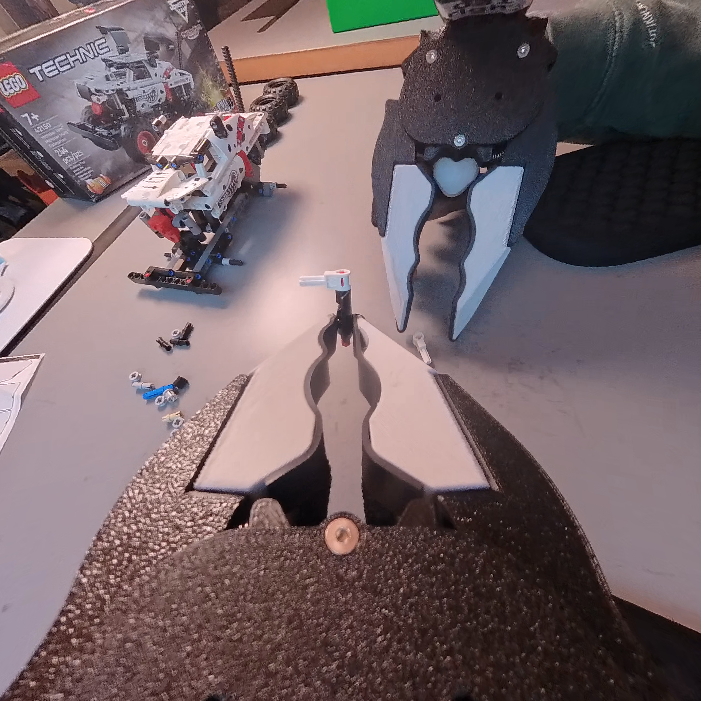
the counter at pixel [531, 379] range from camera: 18.6 cm
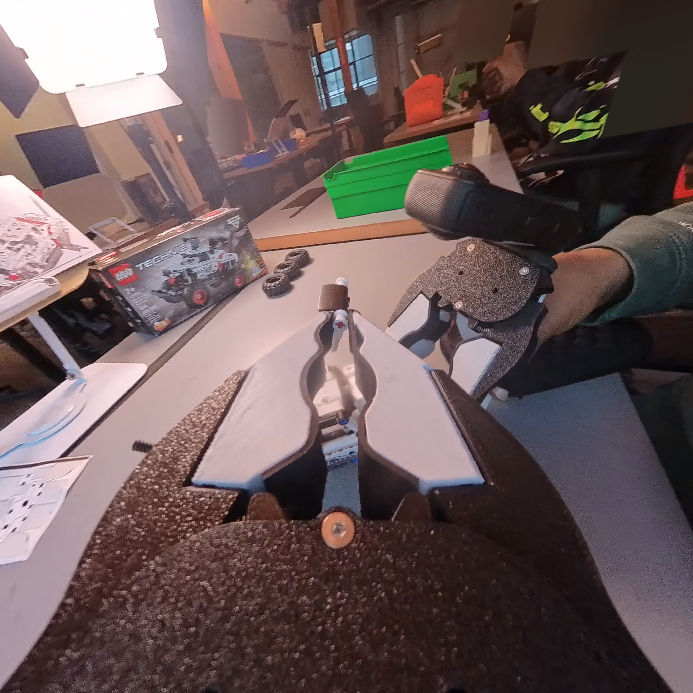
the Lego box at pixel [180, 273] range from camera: 54.0 cm
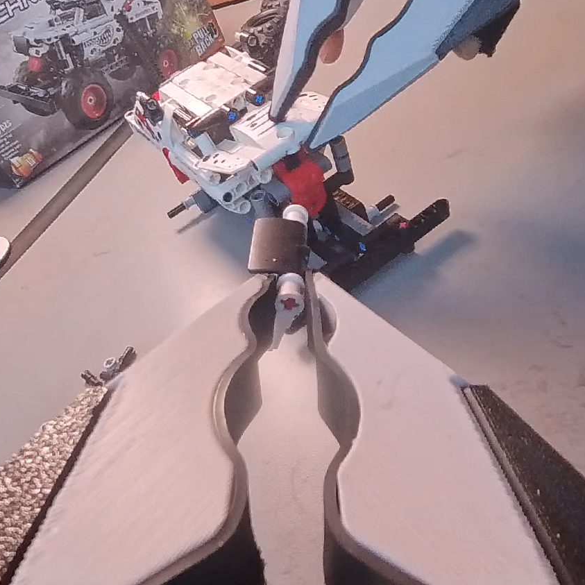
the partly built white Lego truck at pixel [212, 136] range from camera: 28.5 cm
